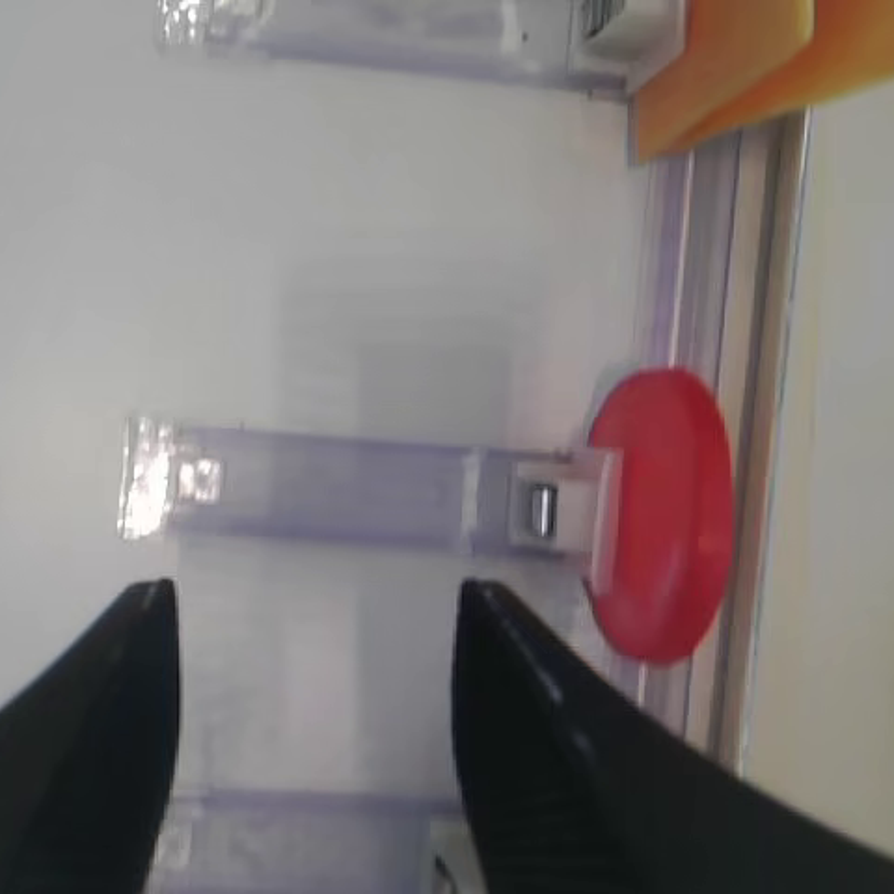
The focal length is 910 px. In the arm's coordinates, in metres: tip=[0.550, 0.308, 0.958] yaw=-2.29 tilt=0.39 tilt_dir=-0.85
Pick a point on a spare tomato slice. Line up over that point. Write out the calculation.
Spare tomato slice: pixel (660, 514)
Spot straight below the gripper: (284, 499)
Error right in the picture ≈ 0.097 m
Error up in the picture ≈ 0.000 m
Picture right, in the arm's axes = (cos(yaw), sin(yaw)) = (cos(-2.29), sin(-2.29)) = (-0.659, -0.752)
Picture up, in the arm's axes = (-sin(yaw), cos(yaw)) = (0.752, -0.659)
Move = error right × picture right + error up × picture up = 0.097 × (-0.659, -0.752) + 0.000 × (0.752, -0.659) = (-0.064, -0.073) m
New position = tip + move = (0.550, 0.308) + (-0.064, -0.073) = (0.486, 0.235) m
Distance to move = √((-0.064)² + (-0.073)²) = 0.097 m
Lined up before moving (within 0.02 m)? 0.097 ≥ 0.02, so no
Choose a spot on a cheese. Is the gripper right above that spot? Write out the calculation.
Cheese: pixel (731, 67)
Spot straight below the gripper: (284, 499)
Error right in the picture ≈ 0.115 m
Error up in the picture ≈ 0.115 m
Picture right, in the arm's axes = (cos(yaw), sin(yaw)) = (cos(-2.29), sin(-2.29)) = (-0.659, -0.752)
Picture up, in the arm's axes = (-sin(yaw), cos(yaw)) = (0.752, -0.659)
Move = error right × picture right + error up × picture up = 0.115 × (-0.659, -0.752) + 0.115 × (0.752, -0.659) = (0.011, -0.162) m
New position = tip + move = (0.550, 0.308) + (0.011, -0.162) = (0.561, 0.146) m
Distance to move = √(0.011² + (-0.162)²) = 0.162 m
Lined up (within 0.02 m)? 0.162 ≥ 0.02, so no
